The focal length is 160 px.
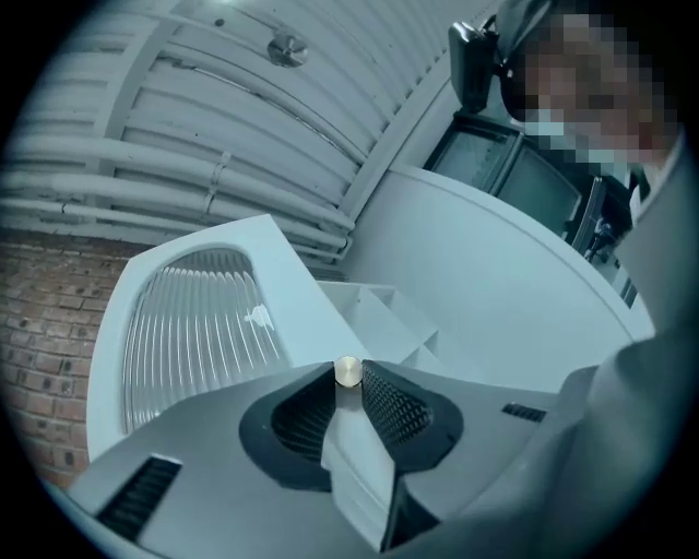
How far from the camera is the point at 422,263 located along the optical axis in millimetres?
1090

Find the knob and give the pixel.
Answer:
[347, 371]

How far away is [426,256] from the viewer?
107.2 centimetres

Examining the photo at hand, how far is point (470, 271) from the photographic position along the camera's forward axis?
0.89m

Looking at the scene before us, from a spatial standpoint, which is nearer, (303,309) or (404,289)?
(303,309)

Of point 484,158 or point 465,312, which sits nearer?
point 465,312

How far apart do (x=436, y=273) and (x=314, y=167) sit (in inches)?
48.28

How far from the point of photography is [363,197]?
4.466 ft

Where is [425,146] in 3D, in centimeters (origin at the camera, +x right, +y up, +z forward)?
(71.5, 125.9, 122.8)

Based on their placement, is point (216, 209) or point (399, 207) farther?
point (399, 207)

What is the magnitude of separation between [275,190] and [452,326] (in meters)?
1.31

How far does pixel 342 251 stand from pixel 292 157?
0.84 m

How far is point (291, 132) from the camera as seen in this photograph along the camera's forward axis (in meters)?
0.89

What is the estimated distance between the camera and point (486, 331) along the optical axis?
0.79m

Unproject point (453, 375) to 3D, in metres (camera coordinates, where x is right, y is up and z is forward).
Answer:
(0.470, -0.431, 0.612)

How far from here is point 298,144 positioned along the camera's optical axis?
978mm

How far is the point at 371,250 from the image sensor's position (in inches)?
53.85

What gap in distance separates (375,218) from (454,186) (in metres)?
0.68
